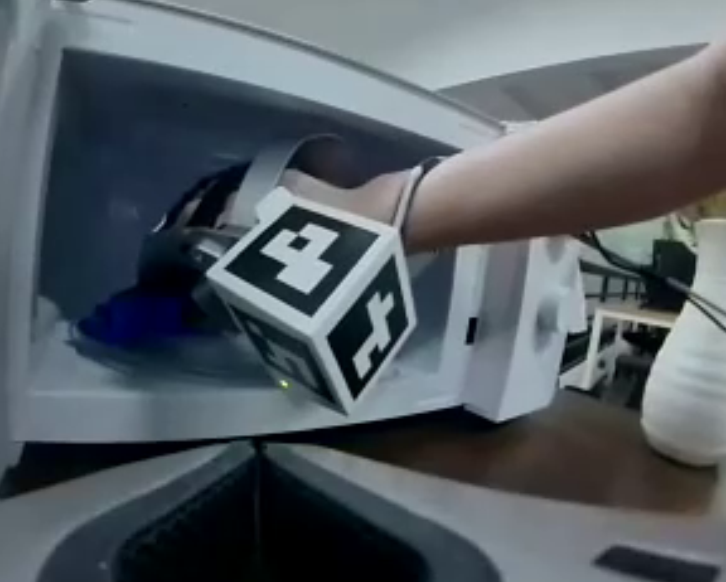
deeper of the spot at (344,444) and the spot at (21,152)	the spot at (344,444)
nearer to lens (the spot at (397,311) / the spot at (339,371))	the spot at (339,371)
nearer item, the spot at (288,187) vs the spot at (268,293)	the spot at (268,293)
